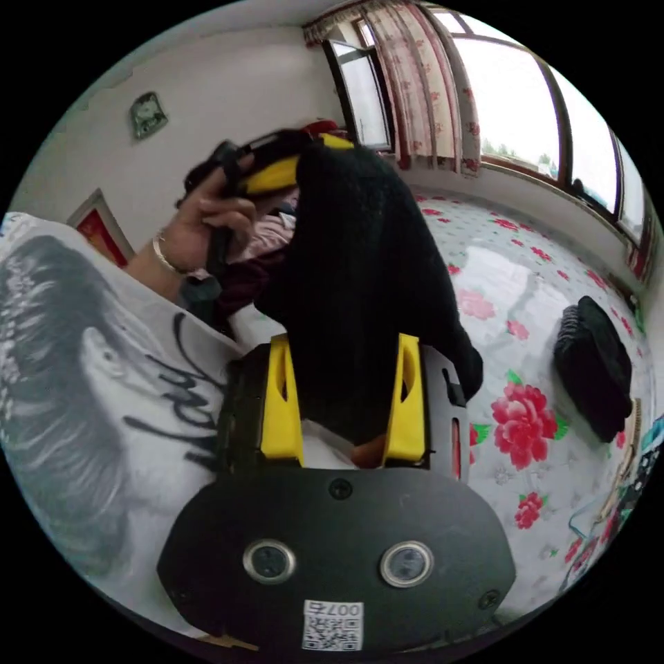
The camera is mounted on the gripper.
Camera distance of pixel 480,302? It's roughly 55.5 cm from the lens.
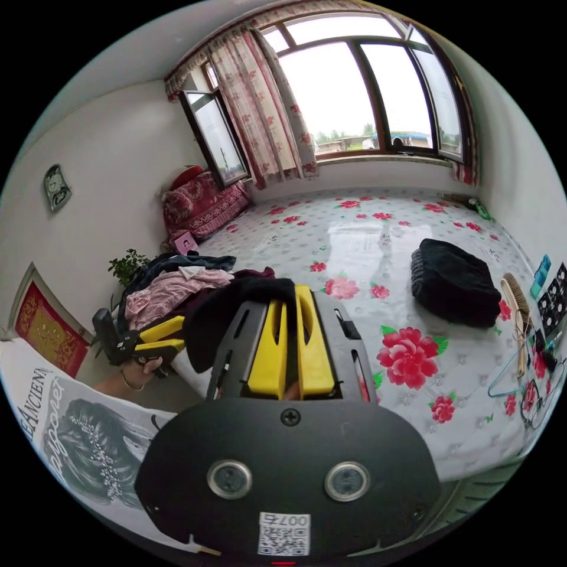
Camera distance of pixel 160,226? It's roughly 175.7 cm from the lens.
